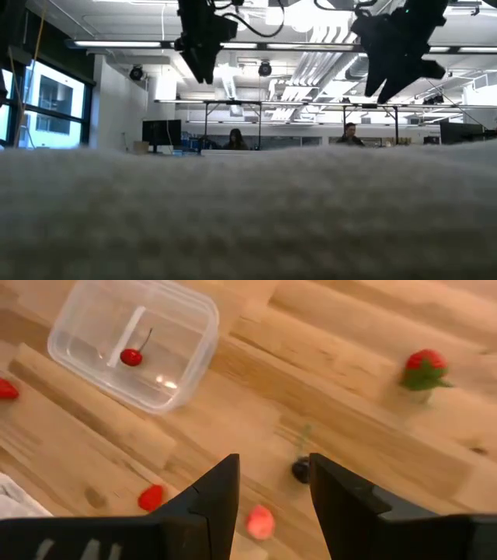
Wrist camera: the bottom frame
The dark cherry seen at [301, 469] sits 245 millimetres from the camera.
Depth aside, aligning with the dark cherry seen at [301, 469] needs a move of 36 millimetres right and 75 millimetres down.
